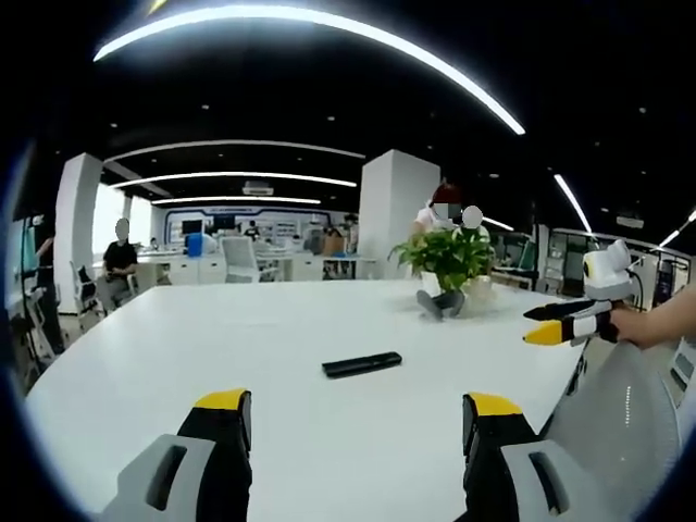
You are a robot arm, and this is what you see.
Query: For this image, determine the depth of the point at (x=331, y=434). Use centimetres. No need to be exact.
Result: 23
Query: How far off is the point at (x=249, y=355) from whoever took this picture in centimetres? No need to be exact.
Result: 41
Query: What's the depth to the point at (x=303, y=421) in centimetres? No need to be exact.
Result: 25
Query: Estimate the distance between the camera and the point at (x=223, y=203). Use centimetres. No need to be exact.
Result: 446
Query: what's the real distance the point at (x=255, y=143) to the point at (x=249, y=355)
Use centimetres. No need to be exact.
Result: 345
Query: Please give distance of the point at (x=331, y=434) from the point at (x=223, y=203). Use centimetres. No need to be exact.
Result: 562
